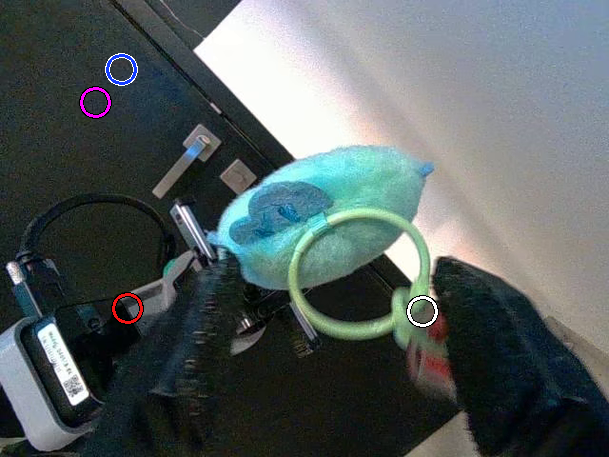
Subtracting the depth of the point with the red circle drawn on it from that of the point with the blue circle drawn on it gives 54.4 centimeters.
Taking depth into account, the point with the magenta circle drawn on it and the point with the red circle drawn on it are 69.6 centimeters apart.
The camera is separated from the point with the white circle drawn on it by 11.6 centimeters.
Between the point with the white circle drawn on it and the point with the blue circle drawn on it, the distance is 79.5 centimeters.
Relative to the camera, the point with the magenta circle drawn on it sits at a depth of 74.3 centimeters.
